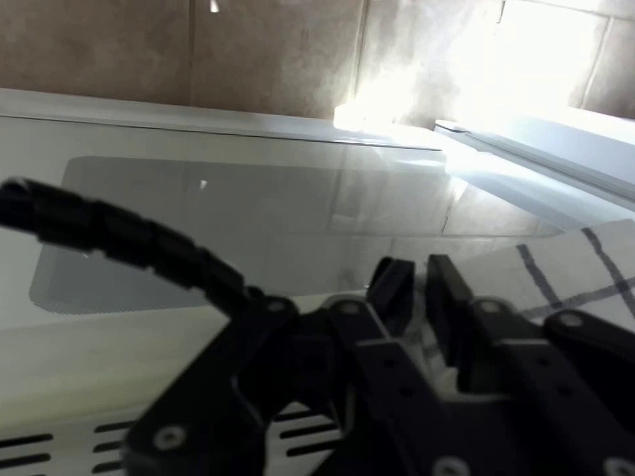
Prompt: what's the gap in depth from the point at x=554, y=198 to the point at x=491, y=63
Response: roughly 400 millimeters

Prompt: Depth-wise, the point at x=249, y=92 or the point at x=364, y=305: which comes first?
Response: the point at x=364, y=305

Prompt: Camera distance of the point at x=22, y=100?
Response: roughly 680 millimeters

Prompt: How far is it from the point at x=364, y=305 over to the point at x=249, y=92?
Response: roughly 782 millimeters

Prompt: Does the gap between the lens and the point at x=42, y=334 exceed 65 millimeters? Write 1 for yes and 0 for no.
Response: 1

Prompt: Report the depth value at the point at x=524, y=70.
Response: roughly 1047 millimeters

